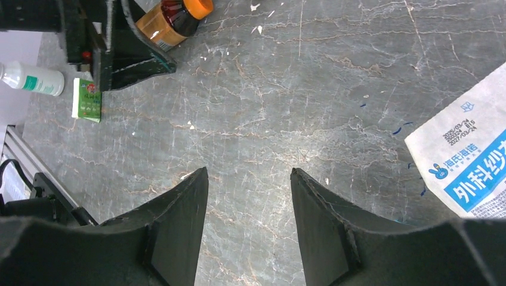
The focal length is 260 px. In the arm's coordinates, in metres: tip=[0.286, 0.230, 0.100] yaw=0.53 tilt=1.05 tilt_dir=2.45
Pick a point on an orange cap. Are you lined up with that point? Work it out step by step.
Orange cap: at (199, 13)
Where the gripper would land if lowered straight down: (302, 168)
Error right in the image ≈ -0.098 m
Error up in the image ≈ 0.158 m
Image right, in the arm's axes = (cos(yaw), sin(yaw)) = (cos(0.53), sin(0.53)) = (0.863, 0.506)
Image up, in the arm's axes = (-sin(yaw), cos(yaw)) = (-0.506, 0.863)
Move = error right × image right + error up × image up = -0.098 × (0.863, 0.506) + 0.158 × (-0.506, 0.863) = (-0.165, 0.087) m
Goal = tip + move = (0.286, 0.230) + (-0.165, 0.087) = (0.121, 0.317) m
Distance to move = √((-0.165)² + 0.087²) = 0.187 m
Lined up (within 0.02 m)? 0.187 ≥ 0.02, so no
